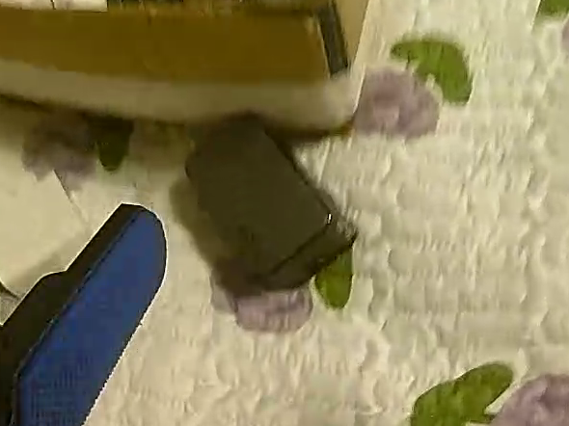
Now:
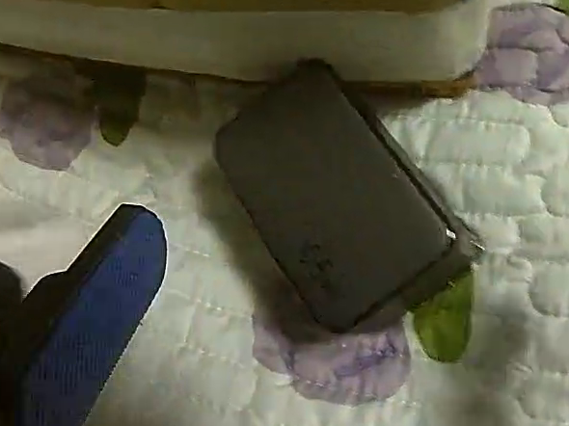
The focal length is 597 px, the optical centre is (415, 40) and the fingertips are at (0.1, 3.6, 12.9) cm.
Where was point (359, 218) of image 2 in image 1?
[276, 210]
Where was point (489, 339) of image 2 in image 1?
[363, 292]
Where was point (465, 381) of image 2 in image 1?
[348, 319]
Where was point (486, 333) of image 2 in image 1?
[361, 288]
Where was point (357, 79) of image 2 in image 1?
[276, 126]
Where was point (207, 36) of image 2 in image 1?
[180, 98]
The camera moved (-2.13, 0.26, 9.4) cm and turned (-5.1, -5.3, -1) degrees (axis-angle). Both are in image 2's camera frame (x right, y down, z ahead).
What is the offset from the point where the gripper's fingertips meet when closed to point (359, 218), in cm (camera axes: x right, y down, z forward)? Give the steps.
In image 1: (276, 210)
Lens distortion: too large to triangulate
Depth: about 13.6 cm
Right of the camera = (x - centre x) * depth / focal length = (359 - 415) * 13.6 / 597 = -1.3 cm
Down from the camera = (y - centre y) * depth / focal length = (218 - 40) * 13.6 / 597 = 4.1 cm
Offset = (right, down, depth) - fingertips = (-1.3, 4.1, 13.6) - (0.1, 3.6, 12.9) = (-1.4, 0.5, 0.7) cm
If I closed now, would that point be between the fingertips? maybe
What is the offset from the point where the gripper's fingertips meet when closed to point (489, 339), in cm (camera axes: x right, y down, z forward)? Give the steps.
In image 1: (363, 292)
Lens distortion: noticeable, but triangulation still works here
With the camera's turn undone = (363, 292) rotated by (5.1, 5.3, 1) degrees = (415, 230)
Disparity in y = 230 - 339 = -109 px
Pixels from centre = 230 - 40 = 190 px
Depth = (focal length * move down - pixels from centre * move ahead) / disparity = (597 * 0.26 - 190 * 9.4) / (-109) = (155.22 - 1786) / (-109) = -1630.78 / (-109) = 15.0 cm
Right of the camera: about 2.1 cm
Down from the camera: about 8.3 cm
Offset = (right, down, depth) - fingertips = (2.1, 8.3, 15.0) - (0.1, 3.6, 12.9) = (2.0, 4.7, 2.1) cm
If I closed now, would that point be between the fingertips? no
